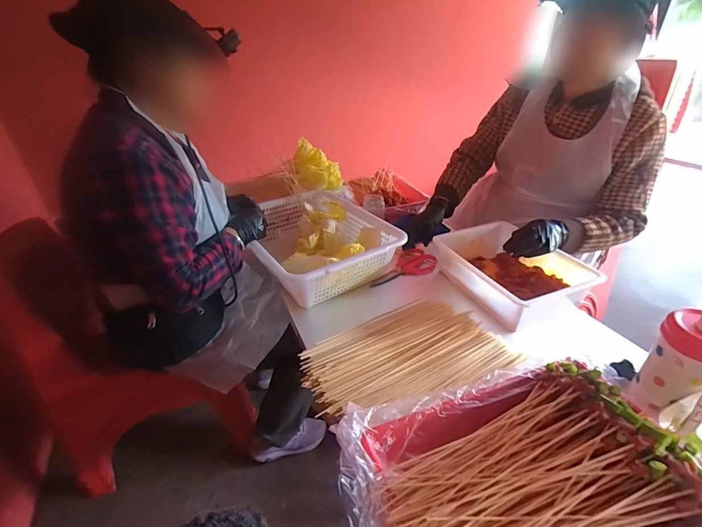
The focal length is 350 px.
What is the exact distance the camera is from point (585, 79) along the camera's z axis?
88.7 cm

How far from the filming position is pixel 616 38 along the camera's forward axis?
0.814 metres

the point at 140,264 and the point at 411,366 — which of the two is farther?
the point at 140,264

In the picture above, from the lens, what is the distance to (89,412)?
3.123 feet

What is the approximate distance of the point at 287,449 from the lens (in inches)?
42.58

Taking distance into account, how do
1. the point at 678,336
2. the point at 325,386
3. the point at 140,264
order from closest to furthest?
the point at 678,336
the point at 325,386
the point at 140,264

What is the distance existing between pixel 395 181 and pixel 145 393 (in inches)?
43.29

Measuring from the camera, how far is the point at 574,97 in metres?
0.923

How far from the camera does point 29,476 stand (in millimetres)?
972

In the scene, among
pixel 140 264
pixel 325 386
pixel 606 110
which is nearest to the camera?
pixel 325 386

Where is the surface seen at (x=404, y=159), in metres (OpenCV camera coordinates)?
(0.378, -0.741, 2.496)

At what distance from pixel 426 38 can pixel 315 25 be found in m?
0.746

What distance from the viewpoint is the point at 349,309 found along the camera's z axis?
840 millimetres

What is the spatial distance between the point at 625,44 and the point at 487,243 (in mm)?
545

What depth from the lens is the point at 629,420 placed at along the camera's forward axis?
0.437 metres

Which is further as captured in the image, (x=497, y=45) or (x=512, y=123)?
(x=497, y=45)

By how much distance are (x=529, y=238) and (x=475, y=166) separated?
1.194ft

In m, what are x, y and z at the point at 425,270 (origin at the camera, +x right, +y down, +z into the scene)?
(0.203, 0.018, 0.952)

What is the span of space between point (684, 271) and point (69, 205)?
8.685 feet

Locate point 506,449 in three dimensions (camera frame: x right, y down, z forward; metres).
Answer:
(0.205, 0.245, 0.463)

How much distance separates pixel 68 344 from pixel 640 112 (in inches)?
57.72

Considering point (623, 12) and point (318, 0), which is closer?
point (623, 12)

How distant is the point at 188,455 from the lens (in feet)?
3.457
